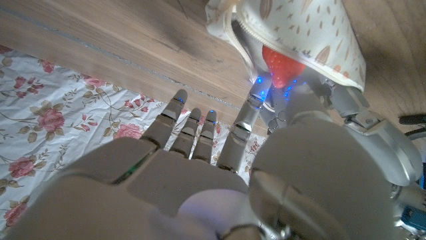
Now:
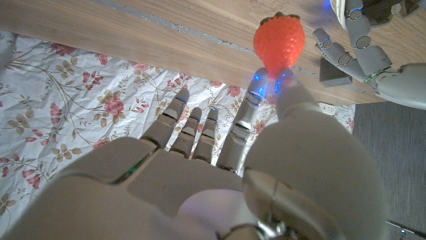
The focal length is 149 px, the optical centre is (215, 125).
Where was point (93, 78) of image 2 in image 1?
[30, 85]
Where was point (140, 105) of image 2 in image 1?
[87, 122]
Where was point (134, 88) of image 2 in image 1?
[82, 103]
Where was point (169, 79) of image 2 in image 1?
[128, 98]
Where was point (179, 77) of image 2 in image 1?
[140, 98]
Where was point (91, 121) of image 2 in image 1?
[15, 134]
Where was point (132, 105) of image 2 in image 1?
[76, 121]
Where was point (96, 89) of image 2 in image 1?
[31, 98]
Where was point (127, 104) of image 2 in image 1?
[69, 119]
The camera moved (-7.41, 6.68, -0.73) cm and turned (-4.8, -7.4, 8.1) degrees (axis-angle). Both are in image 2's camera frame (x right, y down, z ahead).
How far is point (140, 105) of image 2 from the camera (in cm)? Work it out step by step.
In image 1: (87, 122)
Lens distortion: small
With the camera's turn undone = (87, 122) rotated by (4.8, 7.4, -8.1) degrees = (117, 126)
Disparity in x = 117 - 140 = -23 px
Pixels from centre = 117 - 215 = -98 px
Depth = (focal length * move right - pixels from centre * move ahead) / disparity = (149 * (-7.41) - (-98) * (-0.73)) / (-23) = (-1104.09 - 71.54) / (-23) = -1175.63 / (-23) = 51.1 cm
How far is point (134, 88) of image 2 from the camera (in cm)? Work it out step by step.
In image 1: (82, 103)
Lens distortion: small
With the camera's turn undone = (82, 103) rotated by (4.8, 7.4, -8.1) degrees = (110, 109)
Disparity in x = 110 - 134 = -24 px
Pixels from centre = 110 - 215 = -105 px
Depth = (focal length * move right - pixels from centre * move ahead) / disparity = (149 * (-7.41) - (-105) * (-0.73)) / (-24) = (-1104.09 - 76.65) / (-24) = -1180.74 / (-24) = 49.2 cm
